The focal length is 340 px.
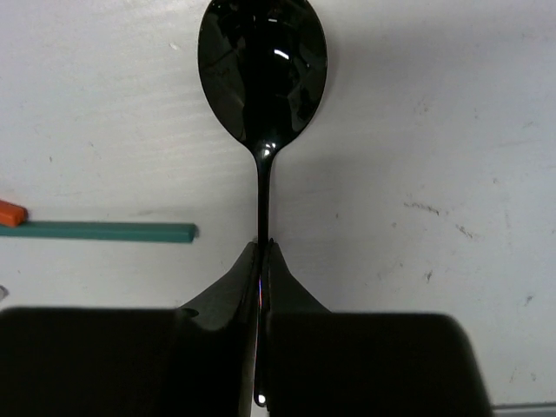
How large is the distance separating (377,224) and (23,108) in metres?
0.14

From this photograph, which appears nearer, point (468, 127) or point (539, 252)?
point (468, 127)

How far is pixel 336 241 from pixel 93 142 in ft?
0.34

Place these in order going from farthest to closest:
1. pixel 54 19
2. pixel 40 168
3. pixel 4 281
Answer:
pixel 4 281 → pixel 40 168 → pixel 54 19

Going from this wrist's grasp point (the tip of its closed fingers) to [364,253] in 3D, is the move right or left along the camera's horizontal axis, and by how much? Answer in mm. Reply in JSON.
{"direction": "right", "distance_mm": 44}

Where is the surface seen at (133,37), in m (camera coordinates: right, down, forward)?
(-0.048, -0.058, 0.111)

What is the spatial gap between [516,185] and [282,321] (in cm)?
13.6

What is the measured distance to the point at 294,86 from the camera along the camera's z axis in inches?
4.34

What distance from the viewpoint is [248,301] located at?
85mm

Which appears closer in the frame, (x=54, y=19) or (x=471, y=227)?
(x=54, y=19)

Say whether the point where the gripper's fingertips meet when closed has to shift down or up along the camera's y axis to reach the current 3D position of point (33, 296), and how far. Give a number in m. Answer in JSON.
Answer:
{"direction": "down", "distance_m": 0.026}

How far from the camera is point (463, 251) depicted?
14.7 centimetres

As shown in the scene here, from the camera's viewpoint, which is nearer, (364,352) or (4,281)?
(364,352)

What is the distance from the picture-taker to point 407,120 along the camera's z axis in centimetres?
12.1

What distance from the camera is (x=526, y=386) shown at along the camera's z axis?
19.0 centimetres

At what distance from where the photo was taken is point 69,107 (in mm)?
123

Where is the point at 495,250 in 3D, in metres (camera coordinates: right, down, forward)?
(0.094, 0.016, 0.146)

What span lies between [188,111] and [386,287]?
0.12 metres

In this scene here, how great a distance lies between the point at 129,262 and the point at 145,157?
55mm

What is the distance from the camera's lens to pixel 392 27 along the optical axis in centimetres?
10.7

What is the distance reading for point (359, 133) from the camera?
0.405 ft

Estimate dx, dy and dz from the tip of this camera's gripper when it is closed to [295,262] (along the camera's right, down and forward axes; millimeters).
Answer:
(14, 6, 4)

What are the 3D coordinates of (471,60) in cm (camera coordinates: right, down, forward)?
(6.3, -5.0, 11.0)

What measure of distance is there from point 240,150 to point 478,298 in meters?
0.13

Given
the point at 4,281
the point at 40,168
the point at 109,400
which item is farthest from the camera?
the point at 4,281

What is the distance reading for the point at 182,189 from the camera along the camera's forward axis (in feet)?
0.45

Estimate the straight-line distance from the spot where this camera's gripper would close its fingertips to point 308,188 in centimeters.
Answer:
3.5
